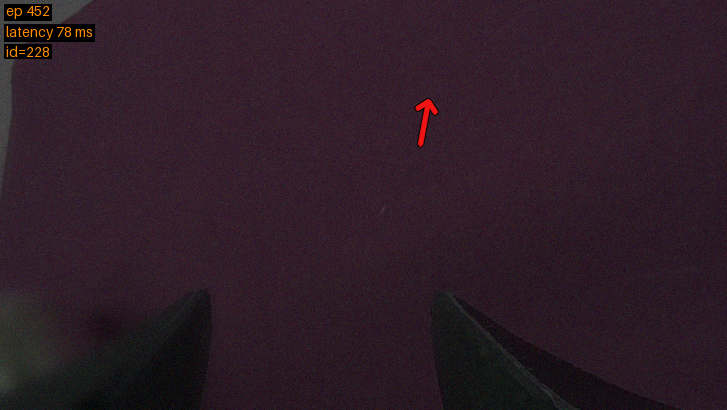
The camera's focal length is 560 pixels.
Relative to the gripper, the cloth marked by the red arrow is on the right.
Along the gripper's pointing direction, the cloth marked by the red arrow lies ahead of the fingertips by 0.163 metres.
